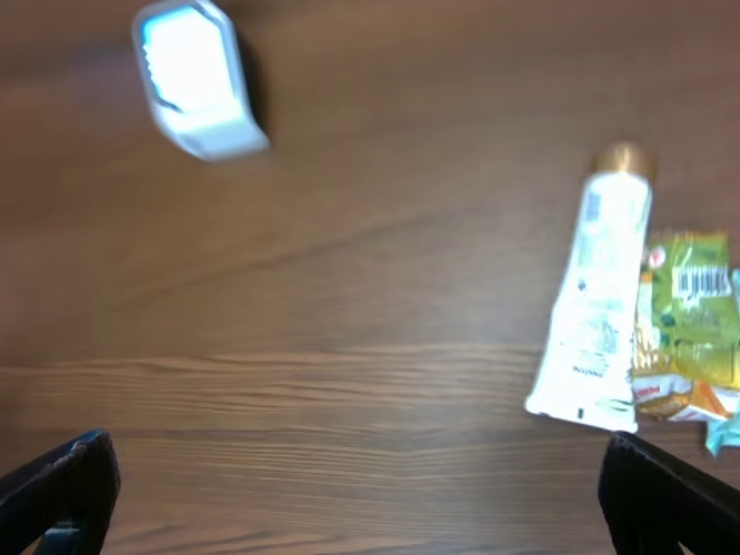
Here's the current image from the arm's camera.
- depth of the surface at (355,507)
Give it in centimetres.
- 44.0 cm
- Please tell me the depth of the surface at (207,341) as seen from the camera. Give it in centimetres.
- 50.8 cm
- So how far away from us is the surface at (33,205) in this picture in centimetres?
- 60.8 cm
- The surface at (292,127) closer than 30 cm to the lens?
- No
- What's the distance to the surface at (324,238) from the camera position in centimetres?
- 49.0 cm
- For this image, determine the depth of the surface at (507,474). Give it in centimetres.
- 41.0 cm
